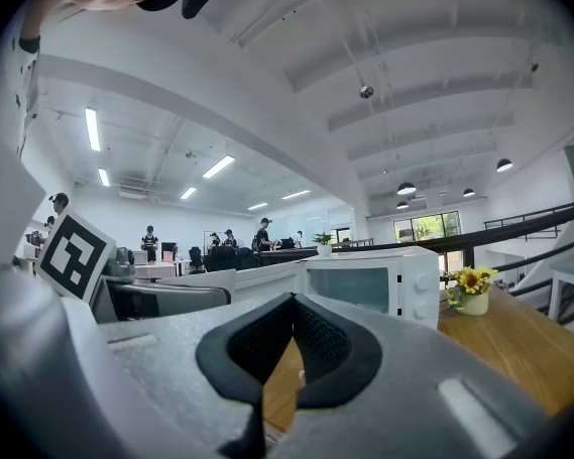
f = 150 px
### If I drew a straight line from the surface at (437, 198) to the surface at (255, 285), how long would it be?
6.69 m

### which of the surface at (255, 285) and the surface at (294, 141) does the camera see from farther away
the surface at (294, 141)

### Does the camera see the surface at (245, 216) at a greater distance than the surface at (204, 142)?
yes

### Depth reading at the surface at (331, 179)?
2.87 m

